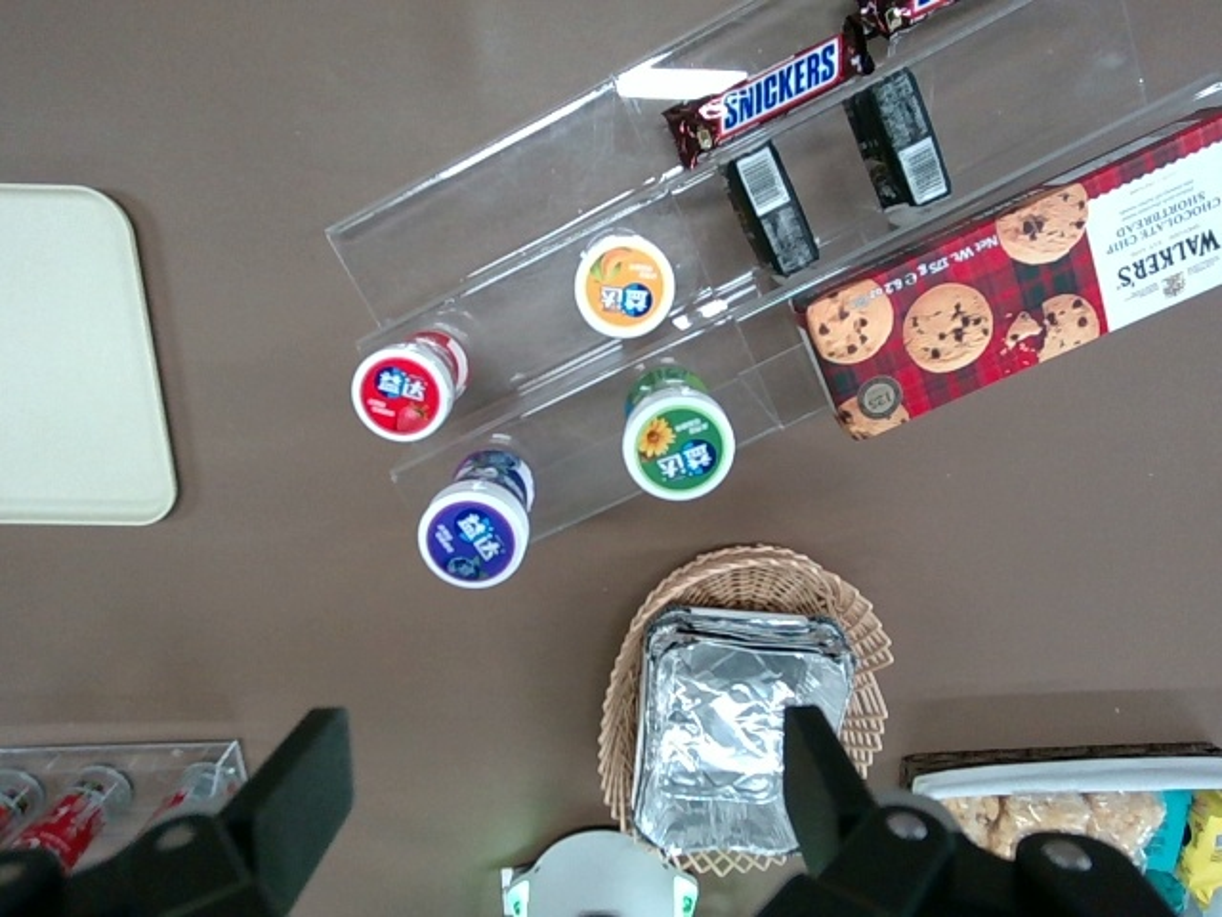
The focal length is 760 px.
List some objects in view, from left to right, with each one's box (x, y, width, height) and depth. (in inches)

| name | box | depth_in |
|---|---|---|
| clear acrylic shelf | [328, 0, 879, 539] | 21.3 |
| clear plastic bin | [328, 0, 703, 325] | 20.6 |
| clear plastic bin | [391, 298, 428, 243] | 21.9 |
| wicker basket | [600, 546, 294, 331] | 24.1 |
| silver foil package | [634, 609, 221, 247] | 22.2 |
| chocolate bar | [663, 29, 202, 139] | 16.9 |
| small black box | [726, 143, 93, 134] | 15.8 |
| small black box | [844, 69, 107, 141] | 15.6 |

